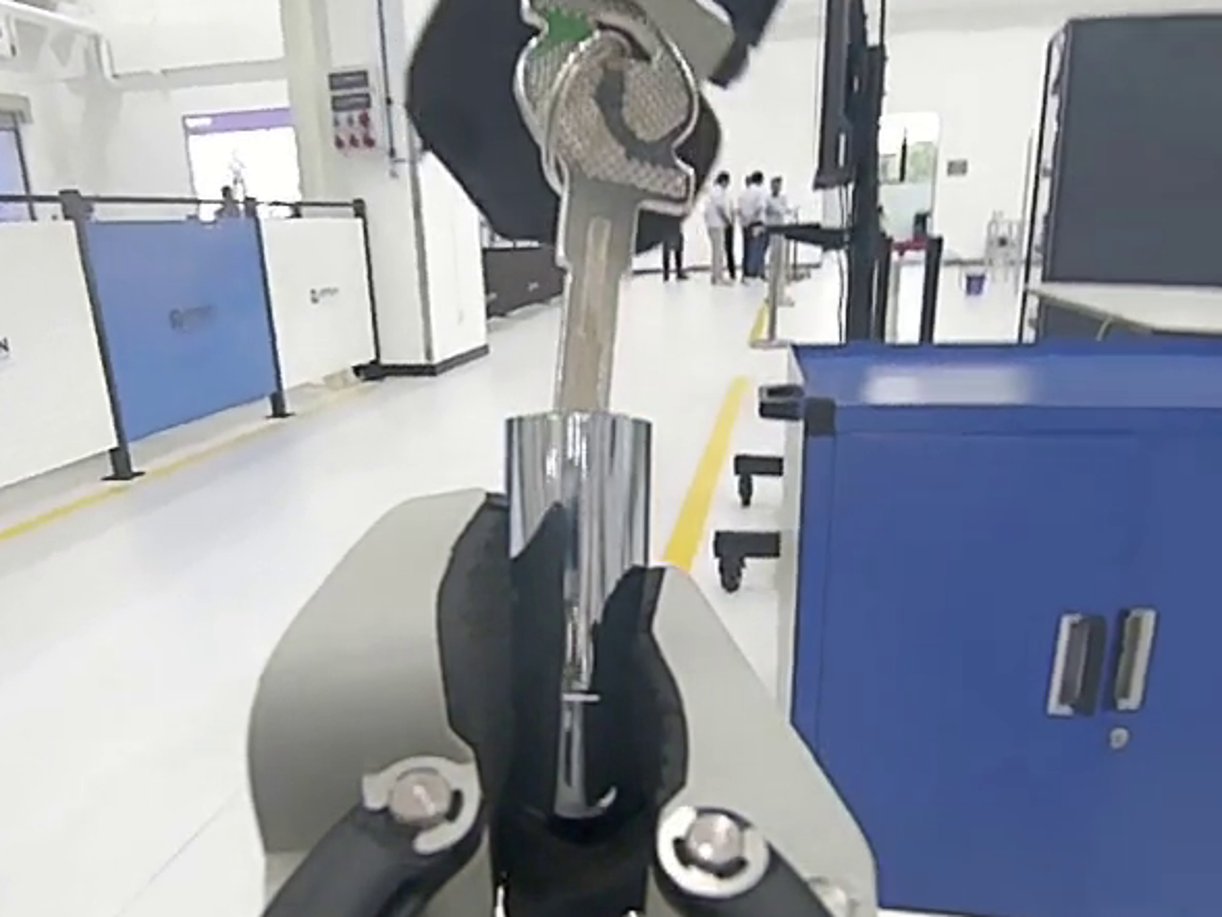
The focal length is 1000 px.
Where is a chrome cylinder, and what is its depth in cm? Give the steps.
Location: (578, 470)
Endpoints: (577, 412), (577, 816)
Size in pixels = 816 - 412 = 404 px
Actual size ≈ 4.9 cm
Depth = focal length * actual size / size in pixels = 1000 * 4.9 / 404 = 12.1 cm
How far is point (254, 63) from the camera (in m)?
6.12
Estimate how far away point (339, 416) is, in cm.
534.5
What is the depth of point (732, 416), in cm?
460.4
